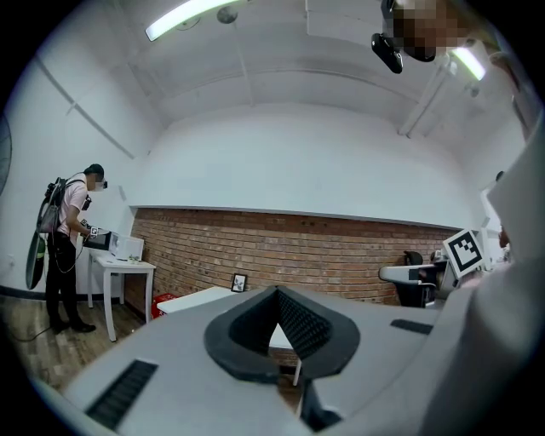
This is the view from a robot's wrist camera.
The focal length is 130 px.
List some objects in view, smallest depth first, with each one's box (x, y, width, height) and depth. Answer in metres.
- white table: [158, 287, 143, 99], 0.664 m
- black picture frame: [231, 273, 17, 20], 0.933 m

